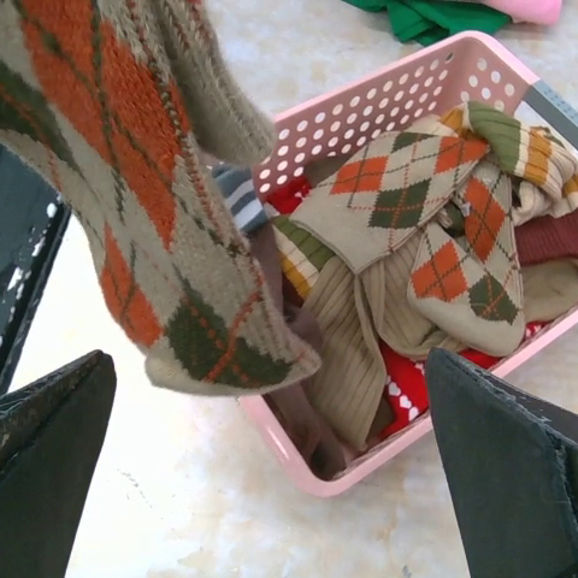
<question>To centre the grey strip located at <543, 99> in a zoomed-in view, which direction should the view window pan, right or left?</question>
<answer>Right</answer>
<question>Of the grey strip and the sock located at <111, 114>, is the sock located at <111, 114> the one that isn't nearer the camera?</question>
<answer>No</answer>
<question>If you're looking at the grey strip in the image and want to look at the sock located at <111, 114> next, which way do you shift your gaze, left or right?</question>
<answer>Left</answer>
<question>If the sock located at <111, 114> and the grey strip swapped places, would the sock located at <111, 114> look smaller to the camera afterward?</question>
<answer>Yes</answer>
